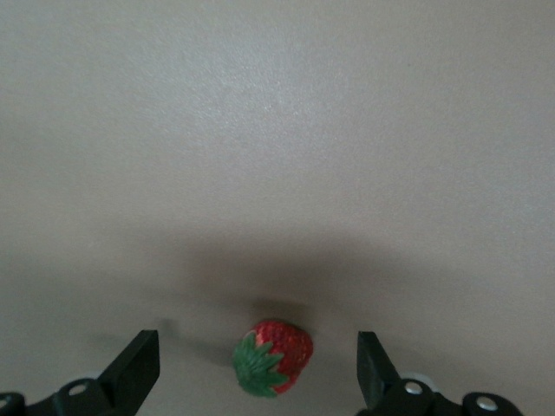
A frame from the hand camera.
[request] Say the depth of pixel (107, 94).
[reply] 157 millimetres
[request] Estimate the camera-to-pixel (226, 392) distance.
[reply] 171 millimetres
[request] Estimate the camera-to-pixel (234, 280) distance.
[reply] 166 millimetres
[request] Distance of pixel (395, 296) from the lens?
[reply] 167 millimetres
